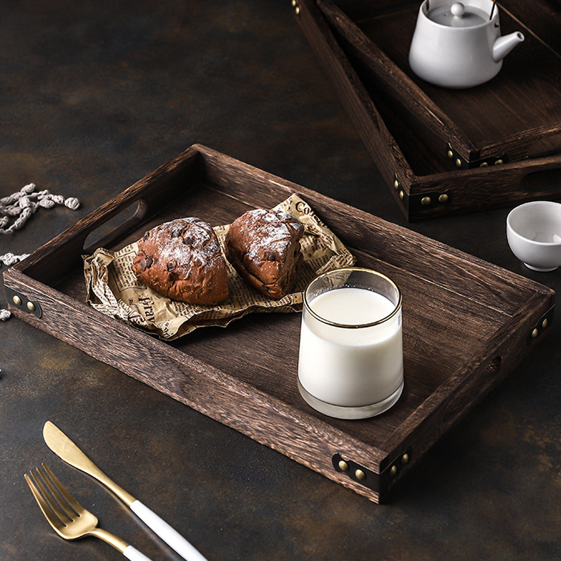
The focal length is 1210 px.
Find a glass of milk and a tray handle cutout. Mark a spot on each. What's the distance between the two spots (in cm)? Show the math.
Glass of milk: pixel (350, 344), depth ≈ 87.7 cm
Tray handle cutout: pixel (116, 226), depth ≈ 114.3 cm
Offset in the image plane ≈ 22.7 cm
Depth offset = 114.3 - 87.7 = 26.6 cm
Straight-line distance = sqrt(offset in the image plane^2 + depth offset^2) = sqrt(22.7^2 + 26.6^2) = 35.0 cm
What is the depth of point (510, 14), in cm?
135.9
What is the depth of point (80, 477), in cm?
90.3
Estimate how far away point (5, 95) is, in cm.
137.7
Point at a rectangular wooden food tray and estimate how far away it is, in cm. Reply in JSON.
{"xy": [263, 349], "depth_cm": 97.7}
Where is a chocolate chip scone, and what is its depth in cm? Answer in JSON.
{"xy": [183, 262], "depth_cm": 99.4}
